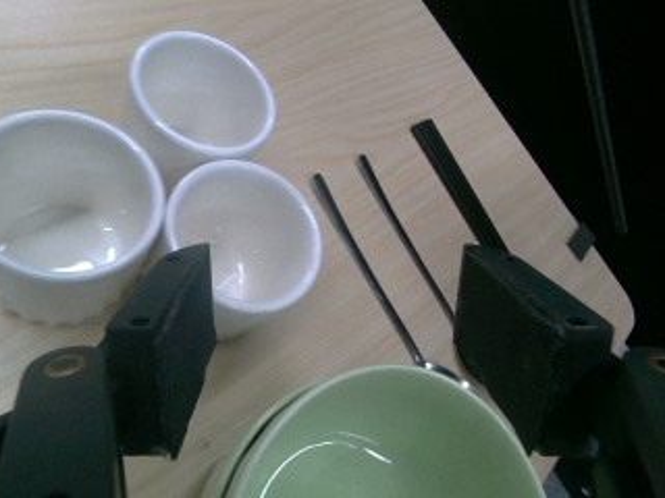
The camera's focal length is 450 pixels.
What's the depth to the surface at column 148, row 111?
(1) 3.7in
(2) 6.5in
2
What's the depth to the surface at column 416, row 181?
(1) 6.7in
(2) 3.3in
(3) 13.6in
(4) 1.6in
3
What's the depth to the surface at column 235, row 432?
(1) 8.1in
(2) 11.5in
1
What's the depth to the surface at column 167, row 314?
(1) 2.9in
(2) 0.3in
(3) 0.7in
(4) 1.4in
1
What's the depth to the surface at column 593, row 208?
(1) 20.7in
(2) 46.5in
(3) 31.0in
1
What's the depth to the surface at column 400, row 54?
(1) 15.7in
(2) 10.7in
1
